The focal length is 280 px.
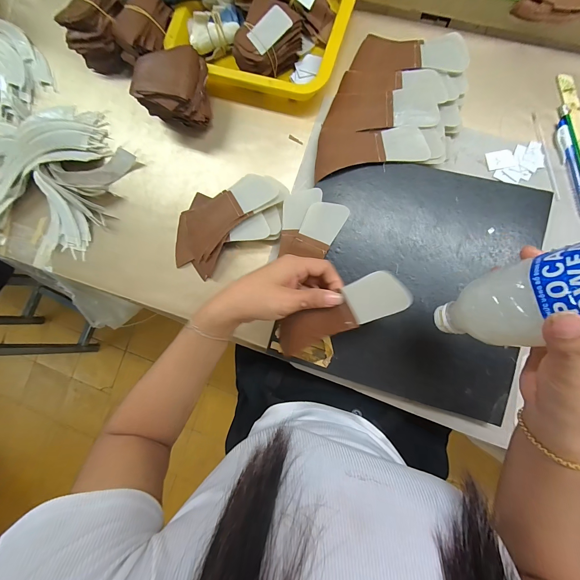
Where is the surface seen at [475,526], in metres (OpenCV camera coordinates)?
(0.131, 0.167, 0.199)

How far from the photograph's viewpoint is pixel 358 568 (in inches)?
6.76

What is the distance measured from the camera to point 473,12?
0.395 meters

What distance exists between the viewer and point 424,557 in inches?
7.26

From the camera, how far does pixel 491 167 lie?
0.389 meters

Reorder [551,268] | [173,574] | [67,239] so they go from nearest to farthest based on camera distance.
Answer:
[173,574]
[551,268]
[67,239]

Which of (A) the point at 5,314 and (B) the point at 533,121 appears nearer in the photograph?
(B) the point at 533,121

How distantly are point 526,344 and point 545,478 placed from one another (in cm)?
12.7

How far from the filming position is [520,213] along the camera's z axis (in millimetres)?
361

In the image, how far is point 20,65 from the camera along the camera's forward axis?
48.1cm

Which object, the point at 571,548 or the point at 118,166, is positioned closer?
the point at 571,548

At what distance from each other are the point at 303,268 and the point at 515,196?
0.303m

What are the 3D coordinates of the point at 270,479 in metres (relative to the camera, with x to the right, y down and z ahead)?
(-0.014, 0.136, 0.202)

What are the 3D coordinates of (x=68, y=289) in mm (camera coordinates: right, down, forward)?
(-393, -1, 500)

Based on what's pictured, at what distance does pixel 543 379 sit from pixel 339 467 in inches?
6.67

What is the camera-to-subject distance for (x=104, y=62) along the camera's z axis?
45.5cm

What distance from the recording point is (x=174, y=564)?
0.160m

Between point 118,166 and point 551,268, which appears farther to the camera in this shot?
point 118,166

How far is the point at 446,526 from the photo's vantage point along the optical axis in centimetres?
20.0

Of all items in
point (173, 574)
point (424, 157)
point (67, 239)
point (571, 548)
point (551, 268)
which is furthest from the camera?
point (67, 239)

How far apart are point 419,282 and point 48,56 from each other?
0.719m

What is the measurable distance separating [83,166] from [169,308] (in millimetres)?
273

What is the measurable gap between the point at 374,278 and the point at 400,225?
0.138 metres
